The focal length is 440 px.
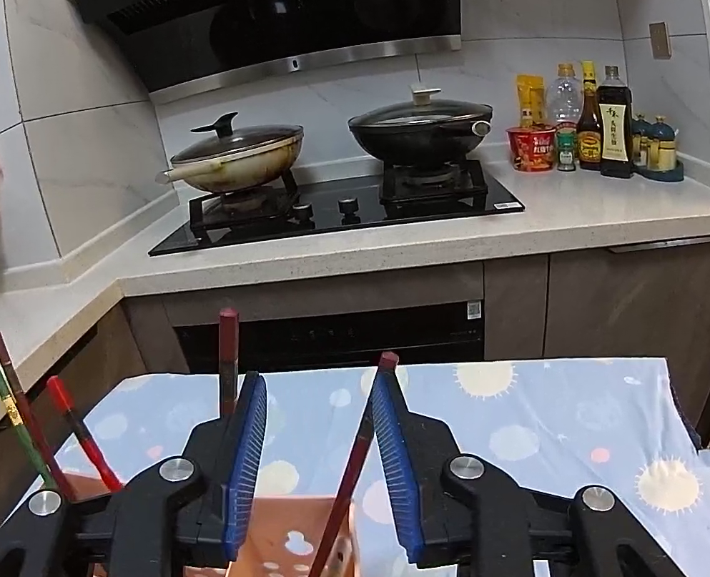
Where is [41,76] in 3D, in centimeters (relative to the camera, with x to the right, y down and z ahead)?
(-66.1, -45.5, 69.2)

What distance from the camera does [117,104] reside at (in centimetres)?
98.9

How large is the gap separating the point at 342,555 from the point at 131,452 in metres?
0.325

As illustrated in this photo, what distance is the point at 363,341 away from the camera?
808 mm

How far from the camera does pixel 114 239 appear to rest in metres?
0.958

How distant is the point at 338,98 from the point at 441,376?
93.7 cm

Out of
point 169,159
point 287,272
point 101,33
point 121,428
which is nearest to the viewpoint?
point 121,428

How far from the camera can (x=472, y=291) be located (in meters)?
0.753

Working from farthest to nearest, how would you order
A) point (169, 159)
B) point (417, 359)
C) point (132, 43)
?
point (169, 159), point (132, 43), point (417, 359)

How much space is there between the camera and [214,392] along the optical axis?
50.4 centimetres

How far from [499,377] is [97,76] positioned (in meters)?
1.110

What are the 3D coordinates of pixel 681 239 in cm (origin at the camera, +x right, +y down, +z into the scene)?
(61.8, -8.5, 66.4)

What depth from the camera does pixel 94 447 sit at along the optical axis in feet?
0.664

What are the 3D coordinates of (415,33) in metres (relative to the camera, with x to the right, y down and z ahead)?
(0.169, -0.654, 1.007)

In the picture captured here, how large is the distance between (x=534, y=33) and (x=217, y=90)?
3.077 ft

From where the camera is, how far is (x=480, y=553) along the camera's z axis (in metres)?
0.059

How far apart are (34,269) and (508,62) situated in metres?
1.313

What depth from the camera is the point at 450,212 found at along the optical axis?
0.796m

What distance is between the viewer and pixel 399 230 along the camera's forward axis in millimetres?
775

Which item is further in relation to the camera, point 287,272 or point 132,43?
point 132,43

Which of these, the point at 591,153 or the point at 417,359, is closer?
the point at 417,359

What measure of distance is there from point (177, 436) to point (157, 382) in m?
0.120

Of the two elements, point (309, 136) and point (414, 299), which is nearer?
point (414, 299)
